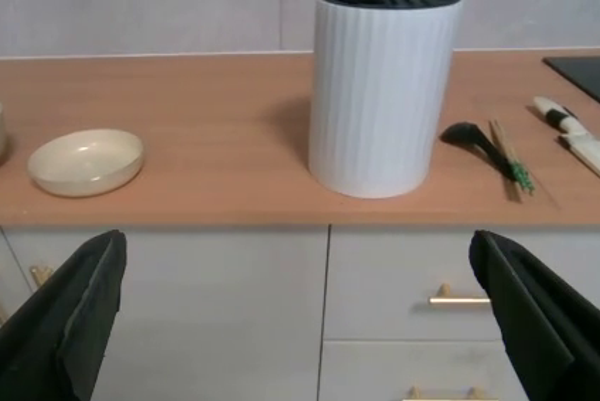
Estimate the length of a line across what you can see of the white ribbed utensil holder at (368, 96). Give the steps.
Real size: about 12.3 cm
Opposite edges: (315, 94), (442, 101)
Size in pixels = sqrt((442 - 315)^2 + (101 - 94)^2) = 127 px
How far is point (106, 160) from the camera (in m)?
0.56
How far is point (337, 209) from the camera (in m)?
0.47
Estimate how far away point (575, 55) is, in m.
0.86
